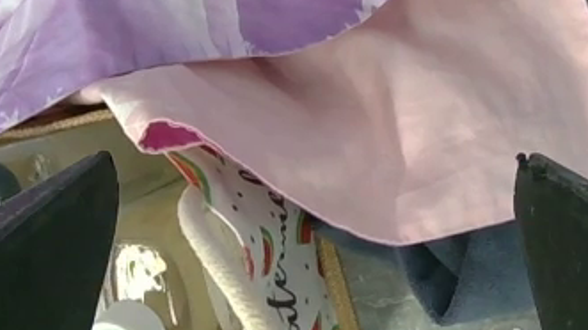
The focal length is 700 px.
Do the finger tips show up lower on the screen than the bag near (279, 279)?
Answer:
No
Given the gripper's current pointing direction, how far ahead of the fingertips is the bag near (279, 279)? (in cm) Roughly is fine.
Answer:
8 centimeters
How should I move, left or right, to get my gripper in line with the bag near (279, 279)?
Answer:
Left
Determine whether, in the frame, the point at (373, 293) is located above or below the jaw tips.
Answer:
Below
